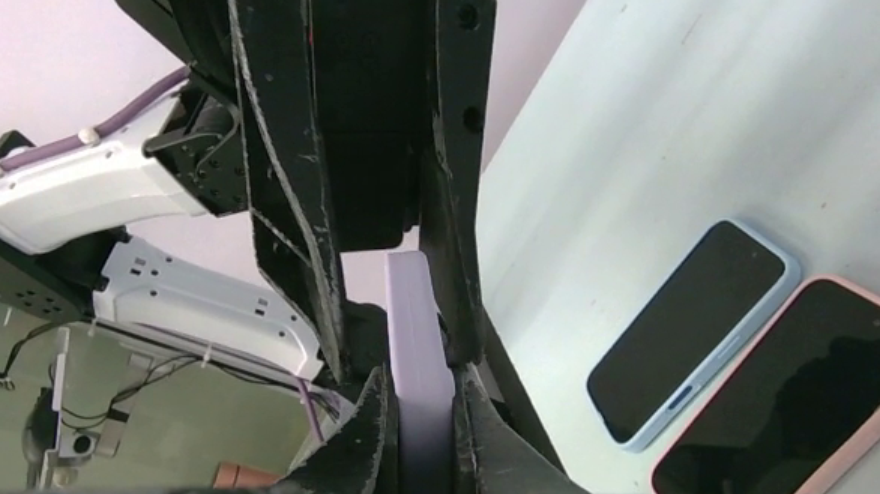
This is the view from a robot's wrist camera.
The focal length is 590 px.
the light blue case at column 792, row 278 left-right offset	Right 19 centimeters.
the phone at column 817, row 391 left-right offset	Right 18 centimeters.
